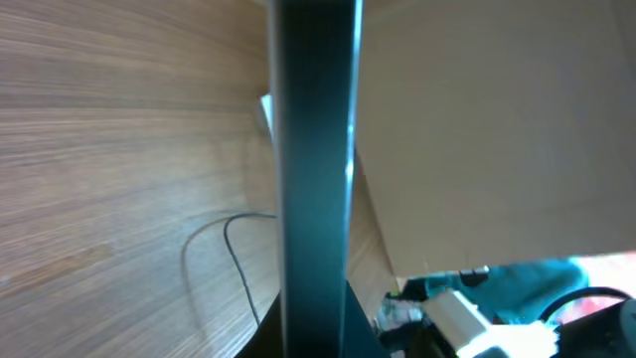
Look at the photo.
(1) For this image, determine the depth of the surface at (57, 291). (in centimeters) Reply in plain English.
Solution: The surface at (57, 291) lies at roughly 28.2 centimeters from the camera.
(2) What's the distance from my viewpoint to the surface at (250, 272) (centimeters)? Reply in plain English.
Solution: The z-distance from the camera to the surface at (250, 272) is 48.7 centimeters.
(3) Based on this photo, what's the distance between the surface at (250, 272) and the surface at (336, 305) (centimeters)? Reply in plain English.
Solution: The surface at (336, 305) lies at a distance from the surface at (250, 272) of about 45.6 centimeters.
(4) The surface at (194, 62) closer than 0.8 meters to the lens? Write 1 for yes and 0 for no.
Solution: 1
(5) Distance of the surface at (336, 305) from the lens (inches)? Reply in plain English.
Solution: Seen from the camera, the surface at (336, 305) lies at a depth of 2.4 inches.
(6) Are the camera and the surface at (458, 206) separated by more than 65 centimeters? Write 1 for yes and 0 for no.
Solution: 1
